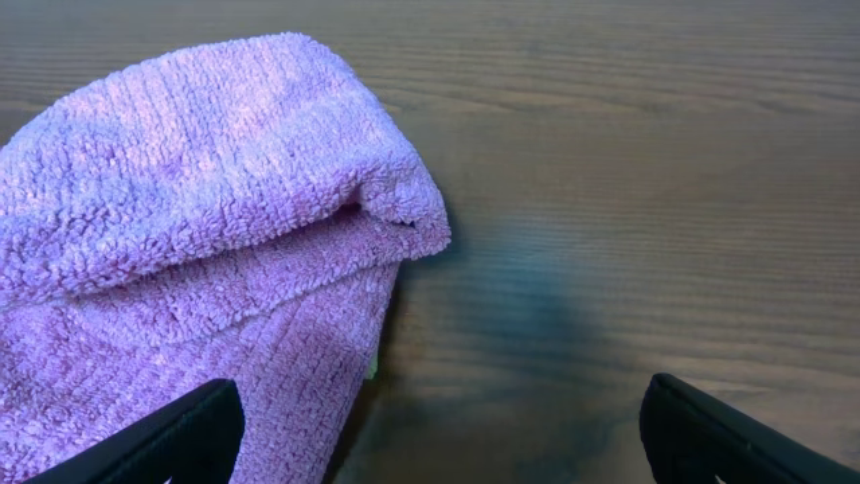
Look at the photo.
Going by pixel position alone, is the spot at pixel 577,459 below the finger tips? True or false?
True.
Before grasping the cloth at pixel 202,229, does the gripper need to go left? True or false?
True
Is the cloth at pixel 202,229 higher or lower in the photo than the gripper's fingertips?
Higher.
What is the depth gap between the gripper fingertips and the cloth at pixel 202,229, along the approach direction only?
Approximately 0.061m.
